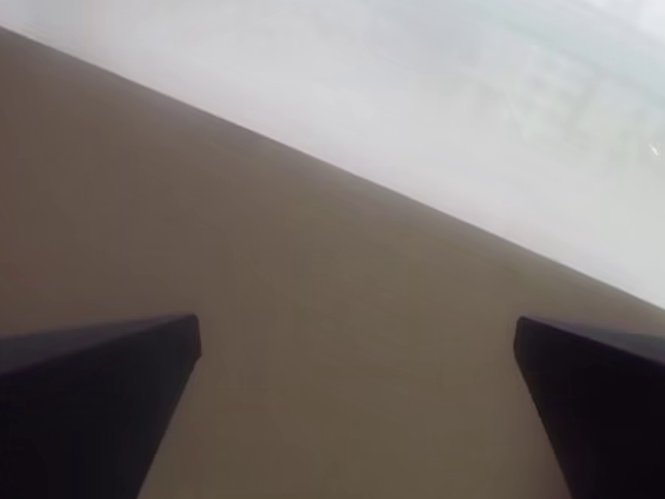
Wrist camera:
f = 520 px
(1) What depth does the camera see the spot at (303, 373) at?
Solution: about 0.389 m
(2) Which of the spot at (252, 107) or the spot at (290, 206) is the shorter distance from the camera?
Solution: the spot at (290, 206)
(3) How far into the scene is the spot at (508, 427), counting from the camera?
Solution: about 0.386 m
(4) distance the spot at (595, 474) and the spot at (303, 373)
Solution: about 0.326 m
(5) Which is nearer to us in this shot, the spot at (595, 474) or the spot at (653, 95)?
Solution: the spot at (595, 474)
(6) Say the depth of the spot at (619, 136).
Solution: about 0.566 m
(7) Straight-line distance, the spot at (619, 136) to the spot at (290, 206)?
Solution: about 0.419 m
